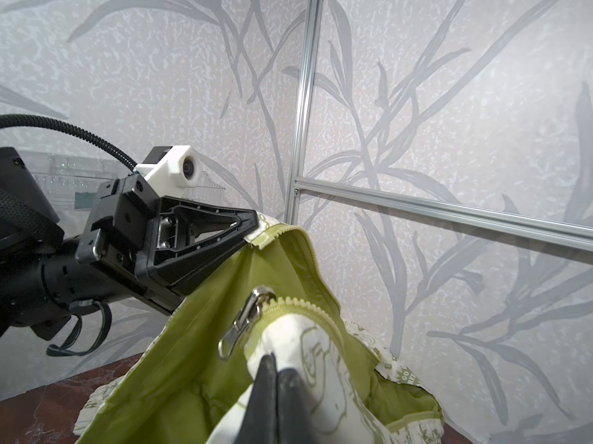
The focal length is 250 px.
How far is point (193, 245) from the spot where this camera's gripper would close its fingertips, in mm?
105

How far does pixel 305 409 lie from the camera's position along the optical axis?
6.8 centimetres

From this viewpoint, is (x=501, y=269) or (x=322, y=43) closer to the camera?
(x=501, y=269)

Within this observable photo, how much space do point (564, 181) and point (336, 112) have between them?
473mm

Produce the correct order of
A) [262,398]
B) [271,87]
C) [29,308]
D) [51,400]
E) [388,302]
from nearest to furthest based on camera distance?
[262,398]
[29,308]
[51,400]
[388,302]
[271,87]

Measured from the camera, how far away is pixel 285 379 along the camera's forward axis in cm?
7.7

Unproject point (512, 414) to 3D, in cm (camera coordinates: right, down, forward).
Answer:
(38.1, 32.2, 48.2)

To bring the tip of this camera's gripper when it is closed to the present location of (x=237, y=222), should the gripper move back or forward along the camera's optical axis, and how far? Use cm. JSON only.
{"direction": "forward", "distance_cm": 9.2}

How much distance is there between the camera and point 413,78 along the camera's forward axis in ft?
1.876

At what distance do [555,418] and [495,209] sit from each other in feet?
1.075

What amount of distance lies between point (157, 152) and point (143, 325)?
1.758ft

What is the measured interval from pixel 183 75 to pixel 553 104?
0.679m

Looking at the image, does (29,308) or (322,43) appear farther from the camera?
(322,43)

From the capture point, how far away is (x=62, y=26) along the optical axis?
398 mm

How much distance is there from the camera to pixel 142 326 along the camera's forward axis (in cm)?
59.3

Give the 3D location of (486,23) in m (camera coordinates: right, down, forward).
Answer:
(0.335, -0.331, 0.485)

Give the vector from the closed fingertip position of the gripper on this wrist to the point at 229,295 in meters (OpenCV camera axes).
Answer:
(-0.040, 0.000, 0.087)

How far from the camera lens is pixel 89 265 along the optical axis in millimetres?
135

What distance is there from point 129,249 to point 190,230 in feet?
0.158

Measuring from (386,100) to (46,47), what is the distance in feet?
2.209

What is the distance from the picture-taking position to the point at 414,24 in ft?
1.858

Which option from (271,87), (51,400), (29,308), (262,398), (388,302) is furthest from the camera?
(271,87)

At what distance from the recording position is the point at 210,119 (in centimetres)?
60.7

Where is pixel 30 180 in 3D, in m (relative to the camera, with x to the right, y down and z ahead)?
(-0.197, -0.029, 0.166)

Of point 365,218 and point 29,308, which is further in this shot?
point 365,218

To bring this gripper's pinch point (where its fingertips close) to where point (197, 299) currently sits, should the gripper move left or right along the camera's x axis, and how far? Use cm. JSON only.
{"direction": "left", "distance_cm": 5.9}

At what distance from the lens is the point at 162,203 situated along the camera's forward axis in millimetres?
186
